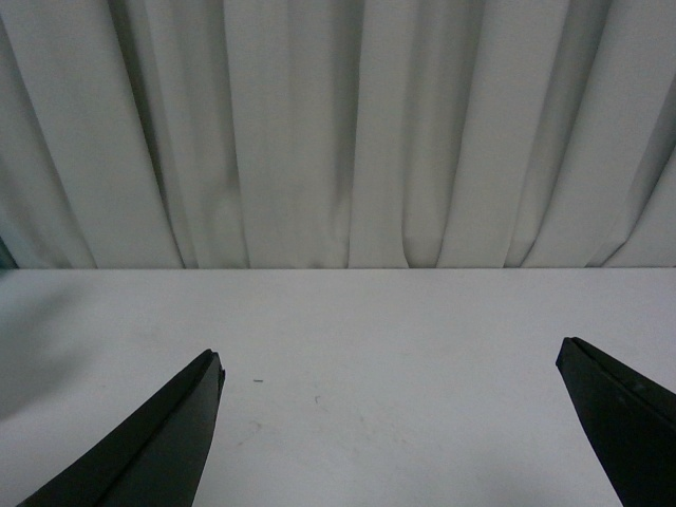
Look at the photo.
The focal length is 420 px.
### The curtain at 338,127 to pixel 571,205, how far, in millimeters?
about 315 mm

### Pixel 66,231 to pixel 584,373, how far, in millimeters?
about 676 mm

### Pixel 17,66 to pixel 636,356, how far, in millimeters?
about 762 mm

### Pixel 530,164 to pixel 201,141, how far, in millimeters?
about 406 mm

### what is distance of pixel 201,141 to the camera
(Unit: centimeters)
about 51 cm

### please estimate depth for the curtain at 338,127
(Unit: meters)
about 0.49 m

